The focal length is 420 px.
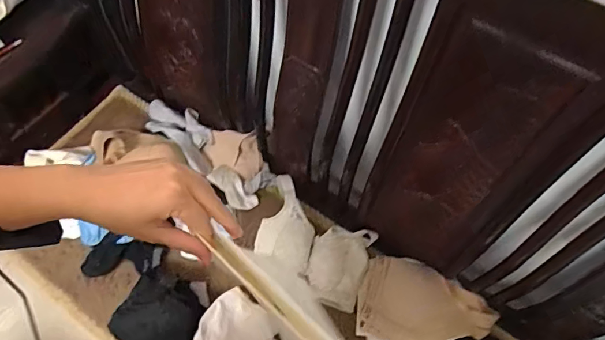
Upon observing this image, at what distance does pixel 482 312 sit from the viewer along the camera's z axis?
34.18 inches

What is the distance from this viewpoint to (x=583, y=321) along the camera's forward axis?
28.43 inches

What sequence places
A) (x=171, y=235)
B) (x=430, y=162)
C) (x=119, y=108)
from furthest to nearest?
(x=119, y=108) → (x=430, y=162) → (x=171, y=235)

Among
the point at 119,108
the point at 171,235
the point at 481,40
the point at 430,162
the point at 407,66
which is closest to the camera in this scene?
the point at 171,235

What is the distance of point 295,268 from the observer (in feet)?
3.081

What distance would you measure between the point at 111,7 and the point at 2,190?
0.959 meters

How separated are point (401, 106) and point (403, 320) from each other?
0.429 m

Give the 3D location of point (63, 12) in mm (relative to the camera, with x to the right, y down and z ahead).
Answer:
(-570, -376, 1019)

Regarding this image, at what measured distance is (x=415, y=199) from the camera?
75.8 centimetres

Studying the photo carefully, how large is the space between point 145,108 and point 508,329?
1.033 metres

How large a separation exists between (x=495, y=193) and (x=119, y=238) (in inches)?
30.85

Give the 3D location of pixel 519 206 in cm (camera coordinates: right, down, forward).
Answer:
(32.9, 5.6, 64.7)

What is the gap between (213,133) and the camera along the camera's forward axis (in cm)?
105.0

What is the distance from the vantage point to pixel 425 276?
2.852ft

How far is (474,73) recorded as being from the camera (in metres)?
0.550

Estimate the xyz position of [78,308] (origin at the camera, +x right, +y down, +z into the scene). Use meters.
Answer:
(-0.505, 0.311, 0.942)

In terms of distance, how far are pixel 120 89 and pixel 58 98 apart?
15.8cm

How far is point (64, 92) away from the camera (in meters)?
1.130

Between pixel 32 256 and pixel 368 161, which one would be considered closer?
pixel 368 161

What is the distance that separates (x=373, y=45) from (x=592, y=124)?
29.9 cm

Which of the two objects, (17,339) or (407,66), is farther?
(17,339)

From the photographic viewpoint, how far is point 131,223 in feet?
1.186

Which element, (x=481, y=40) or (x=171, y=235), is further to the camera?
(x=481, y=40)
